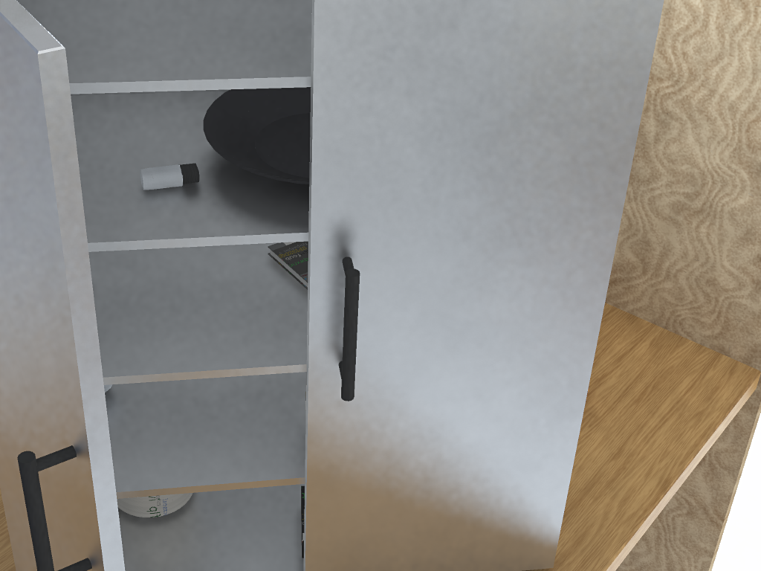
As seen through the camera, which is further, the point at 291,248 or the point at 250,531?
the point at 250,531

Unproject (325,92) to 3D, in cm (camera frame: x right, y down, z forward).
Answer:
(-3.9, -13.7, 86.4)

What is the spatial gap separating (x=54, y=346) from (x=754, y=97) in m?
0.886

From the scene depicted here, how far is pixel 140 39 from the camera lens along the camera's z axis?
0.907 meters

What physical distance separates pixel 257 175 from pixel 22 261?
31.5cm

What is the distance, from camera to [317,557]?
115.3 cm

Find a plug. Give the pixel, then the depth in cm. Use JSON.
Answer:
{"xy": [169, 176], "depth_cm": 98.4}

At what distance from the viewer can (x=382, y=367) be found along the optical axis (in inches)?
40.35

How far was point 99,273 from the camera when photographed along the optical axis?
1.120m

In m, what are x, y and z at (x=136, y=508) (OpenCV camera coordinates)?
(-0.246, 0.225, 1.224)

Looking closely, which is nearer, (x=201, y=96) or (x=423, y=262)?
(x=423, y=262)

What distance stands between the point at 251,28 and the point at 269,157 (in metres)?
0.134

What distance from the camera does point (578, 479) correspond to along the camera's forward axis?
132.3cm

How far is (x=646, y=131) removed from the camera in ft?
4.699

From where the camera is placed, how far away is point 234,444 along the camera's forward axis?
3.737 feet

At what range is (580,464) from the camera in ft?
4.405

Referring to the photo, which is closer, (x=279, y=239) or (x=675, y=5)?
(x=279, y=239)

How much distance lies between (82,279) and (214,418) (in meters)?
0.516
